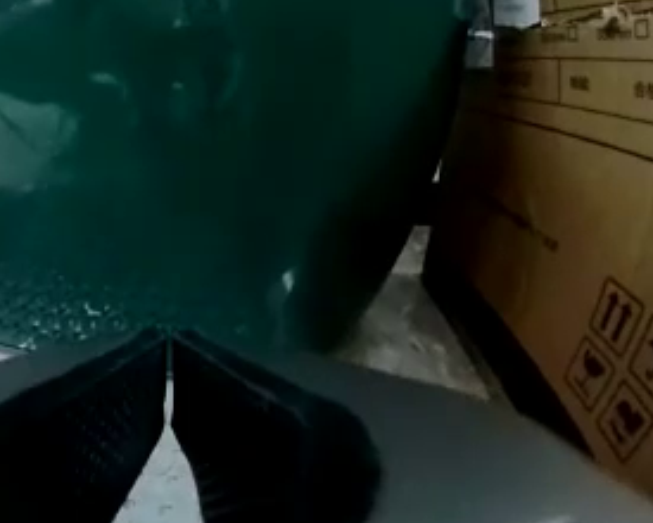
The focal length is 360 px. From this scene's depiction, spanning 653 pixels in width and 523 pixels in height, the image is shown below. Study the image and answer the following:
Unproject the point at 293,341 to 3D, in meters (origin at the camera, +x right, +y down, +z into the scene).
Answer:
(-0.032, 0.082, 0.394)

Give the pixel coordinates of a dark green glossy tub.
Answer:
[117, 58]

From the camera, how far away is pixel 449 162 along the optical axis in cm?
52.7

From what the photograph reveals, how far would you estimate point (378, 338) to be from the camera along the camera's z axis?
1.675 ft

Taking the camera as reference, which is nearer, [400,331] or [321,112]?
[321,112]

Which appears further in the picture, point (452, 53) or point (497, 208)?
point (497, 208)

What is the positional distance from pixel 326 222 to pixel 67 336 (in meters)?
0.286

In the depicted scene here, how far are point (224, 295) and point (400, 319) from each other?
0.301 meters

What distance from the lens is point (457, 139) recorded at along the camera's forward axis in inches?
19.66

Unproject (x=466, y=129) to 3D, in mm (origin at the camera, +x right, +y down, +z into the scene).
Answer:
(189, -156, 470)

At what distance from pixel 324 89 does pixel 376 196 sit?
108 mm

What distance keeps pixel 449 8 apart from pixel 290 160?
170 millimetres

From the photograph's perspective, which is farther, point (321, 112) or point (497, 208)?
point (497, 208)

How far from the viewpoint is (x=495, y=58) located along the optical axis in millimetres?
379

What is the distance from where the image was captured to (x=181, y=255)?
0.946ft

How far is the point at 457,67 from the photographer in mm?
275

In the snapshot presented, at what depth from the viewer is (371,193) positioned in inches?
12.16

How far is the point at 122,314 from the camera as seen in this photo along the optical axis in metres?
0.315
